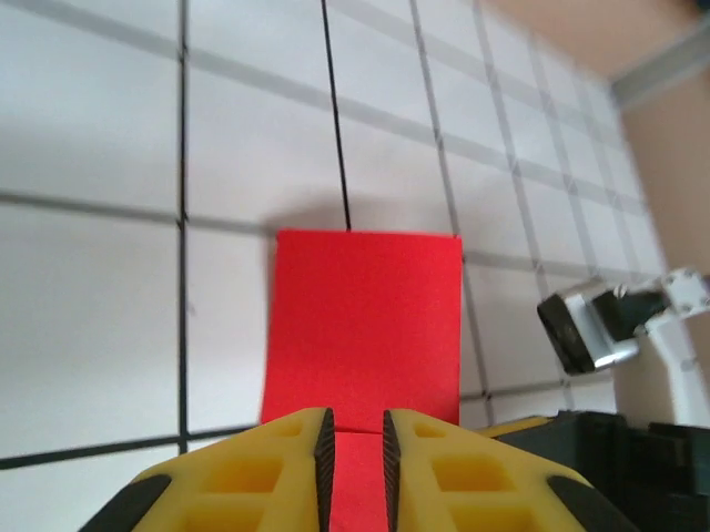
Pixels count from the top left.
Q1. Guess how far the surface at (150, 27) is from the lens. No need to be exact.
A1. Looks like 234 mm.

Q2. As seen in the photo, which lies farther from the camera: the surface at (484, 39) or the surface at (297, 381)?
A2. The surface at (484, 39), it's more distant.

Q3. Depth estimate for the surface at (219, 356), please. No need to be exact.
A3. 204 mm from the camera.

